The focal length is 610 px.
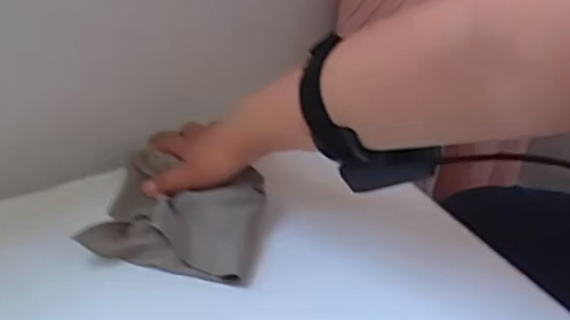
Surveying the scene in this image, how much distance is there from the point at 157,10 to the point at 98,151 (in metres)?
0.235

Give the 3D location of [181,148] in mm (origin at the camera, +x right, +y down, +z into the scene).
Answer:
(-89, -10, 524)

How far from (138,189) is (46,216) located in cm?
7.8

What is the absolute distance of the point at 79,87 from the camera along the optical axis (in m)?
0.781

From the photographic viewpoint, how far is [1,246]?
19.22 inches

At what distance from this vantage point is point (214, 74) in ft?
2.638

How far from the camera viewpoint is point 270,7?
745 millimetres

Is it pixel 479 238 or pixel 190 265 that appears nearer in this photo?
pixel 190 265

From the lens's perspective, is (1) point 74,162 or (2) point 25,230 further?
(1) point 74,162

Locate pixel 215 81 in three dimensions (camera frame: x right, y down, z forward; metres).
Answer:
(-0.092, -0.105, 0.811)

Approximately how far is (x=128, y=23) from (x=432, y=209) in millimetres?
427

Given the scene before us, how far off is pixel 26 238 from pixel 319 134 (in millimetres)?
261

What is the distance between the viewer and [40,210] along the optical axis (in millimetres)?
503

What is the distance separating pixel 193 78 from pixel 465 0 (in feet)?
1.753

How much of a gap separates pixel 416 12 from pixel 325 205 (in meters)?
0.220

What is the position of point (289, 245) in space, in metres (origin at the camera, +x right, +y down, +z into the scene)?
(0.004, 0.073, 0.521)

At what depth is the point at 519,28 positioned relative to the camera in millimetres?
297

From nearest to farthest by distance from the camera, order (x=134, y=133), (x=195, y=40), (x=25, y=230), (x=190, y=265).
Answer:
(x=190, y=265) < (x=25, y=230) < (x=195, y=40) < (x=134, y=133)

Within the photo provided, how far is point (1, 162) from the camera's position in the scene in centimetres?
81.1

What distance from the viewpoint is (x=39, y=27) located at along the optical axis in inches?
27.95

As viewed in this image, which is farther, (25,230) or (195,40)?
(195,40)

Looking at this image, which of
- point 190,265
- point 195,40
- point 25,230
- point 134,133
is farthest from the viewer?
point 134,133

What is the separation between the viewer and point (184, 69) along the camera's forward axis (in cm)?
79.0
